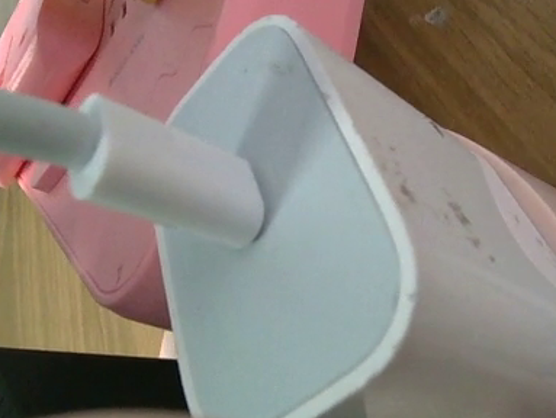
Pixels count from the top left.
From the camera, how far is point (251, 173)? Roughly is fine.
~6 centimeters
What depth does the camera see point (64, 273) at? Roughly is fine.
~27 centimeters
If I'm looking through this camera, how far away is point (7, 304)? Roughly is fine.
~32 centimeters
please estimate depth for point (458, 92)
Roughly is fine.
~13 centimeters
